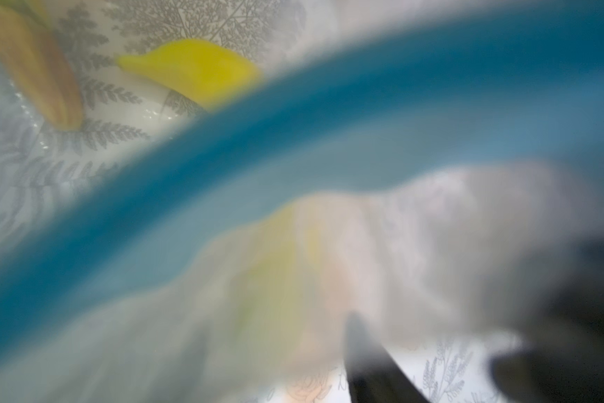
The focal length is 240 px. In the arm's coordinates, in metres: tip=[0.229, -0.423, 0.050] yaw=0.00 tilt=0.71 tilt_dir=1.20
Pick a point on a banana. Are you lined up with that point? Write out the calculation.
Banana: at (50, 78)
Going straight down, the gripper lands at: (255, 304)
Error right in the picture ≈ -0.100 m
Error up in the picture ≈ 0.102 m
Picture right, in the arm's axes = (cos(yaw), sin(yaw)) = (cos(0.00), sin(0.00)) = (1.000, 0.000)
Picture up, in the arm's axes = (-sin(yaw), cos(yaw)) = (0.000, 1.000)
Move = error right · picture right + error up · picture up = -0.100 · (1.000, 0.000) + 0.102 · (0.000, 1.000) = (-0.100, 0.102) m
Goal = tip + move = (0.229, -0.423) + (-0.100, 0.102) = (0.129, -0.321) m
Distance to move = √((-0.100)² + 0.102²) = 0.143 m
Lined up (within 0.02 m)? 0.143 ≥ 0.02, so no
